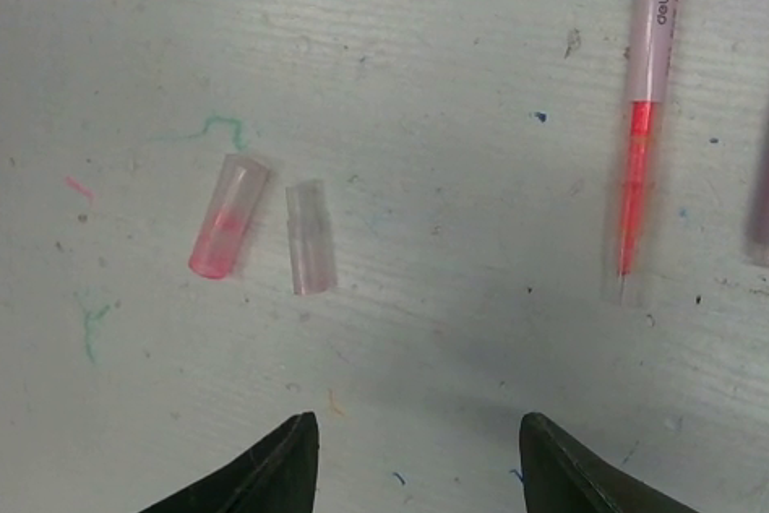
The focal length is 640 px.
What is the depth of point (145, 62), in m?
0.200
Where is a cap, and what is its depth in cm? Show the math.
Position in the image: (242, 177)
Opposite edges: (208, 278), (249, 160)
Apparent span = √((249 − 208)² + (278 − 160)²) = 125 px
Real span ≈ 4.1 cm
Depth = focal length × real span / apparent span = 640 × 4.1 / 125 = 21.0 cm
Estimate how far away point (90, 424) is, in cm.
23.9
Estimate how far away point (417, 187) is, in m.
0.187
